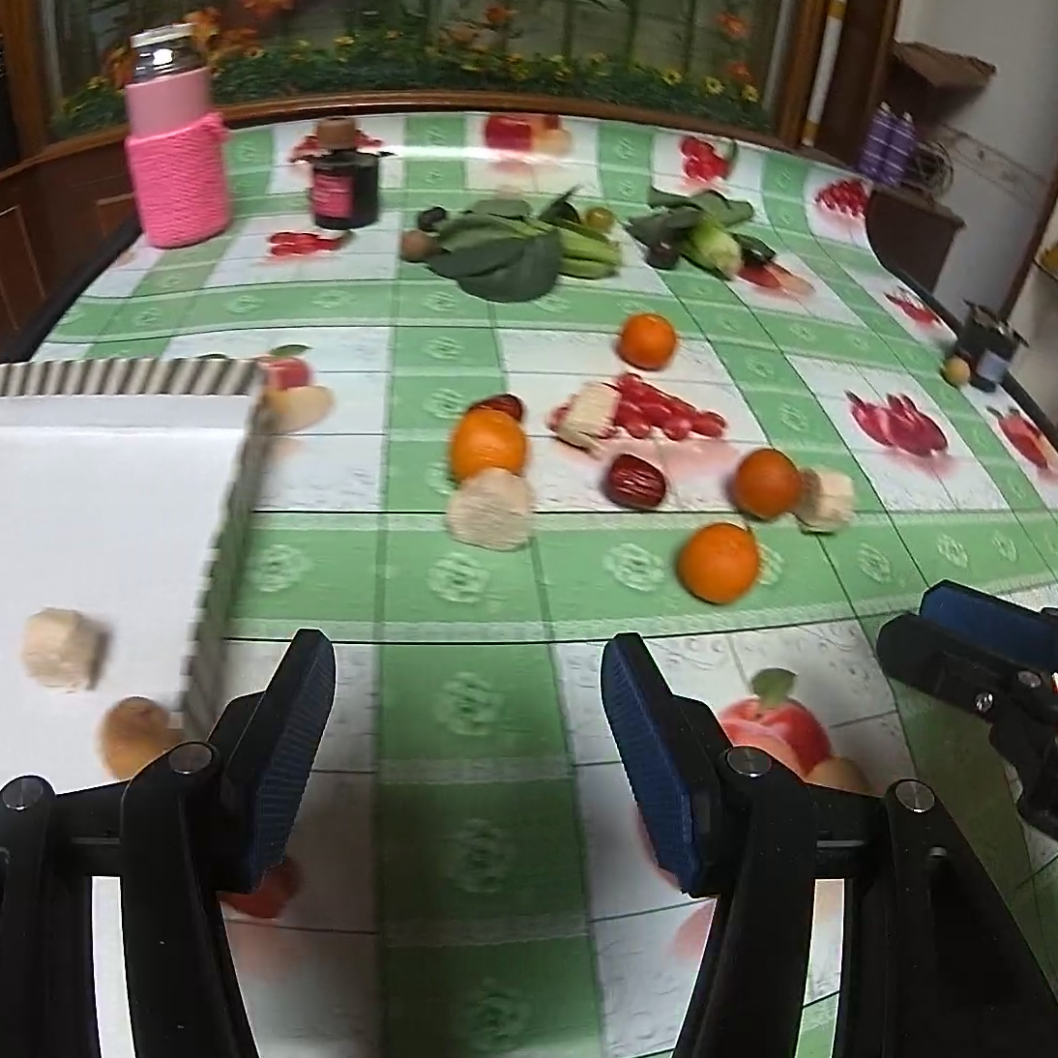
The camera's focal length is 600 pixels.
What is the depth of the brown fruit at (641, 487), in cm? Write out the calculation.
Actual size: about 2.7 cm
Edges: (606, 470), (664, 498)
Size in the image = sqrt((664 - 606)^2 + (498 - 470)^2) = 64 px
Depth = focal length * actual size / size in the image = 600 * 2.7 / 64 = 25.3 cm
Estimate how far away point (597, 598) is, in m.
0.21
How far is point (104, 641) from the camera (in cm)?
17.9
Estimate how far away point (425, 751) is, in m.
0.17
